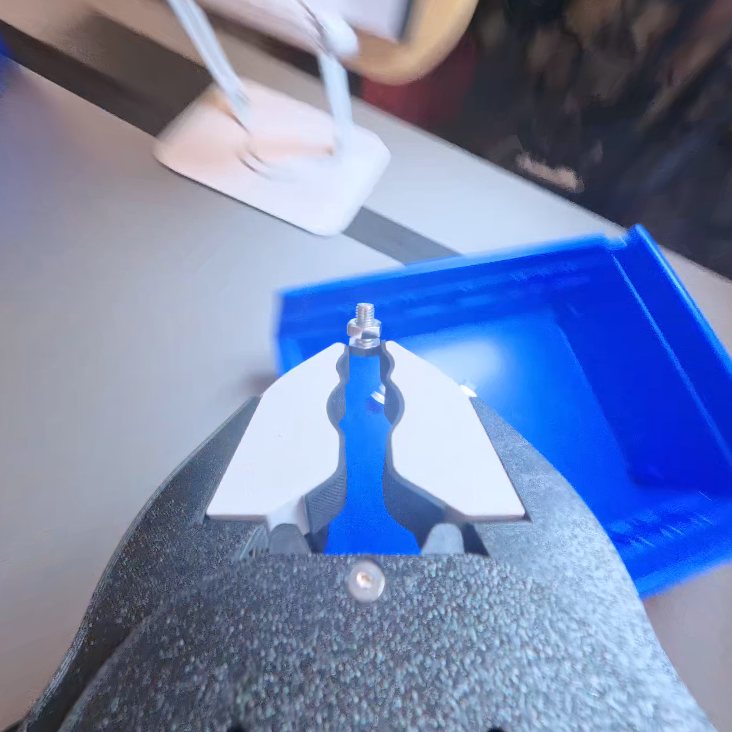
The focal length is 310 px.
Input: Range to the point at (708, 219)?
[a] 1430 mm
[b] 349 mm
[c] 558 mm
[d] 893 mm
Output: [a]
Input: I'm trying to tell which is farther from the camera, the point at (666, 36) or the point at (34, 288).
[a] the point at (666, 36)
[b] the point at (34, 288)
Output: [a]
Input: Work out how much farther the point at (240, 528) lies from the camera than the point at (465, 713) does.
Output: 23 mm.
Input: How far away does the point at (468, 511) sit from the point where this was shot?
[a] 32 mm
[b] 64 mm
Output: [b]
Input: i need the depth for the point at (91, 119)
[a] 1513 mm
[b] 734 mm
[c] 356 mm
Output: [c]
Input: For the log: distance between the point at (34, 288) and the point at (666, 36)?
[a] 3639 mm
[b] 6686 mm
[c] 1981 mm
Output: [c]
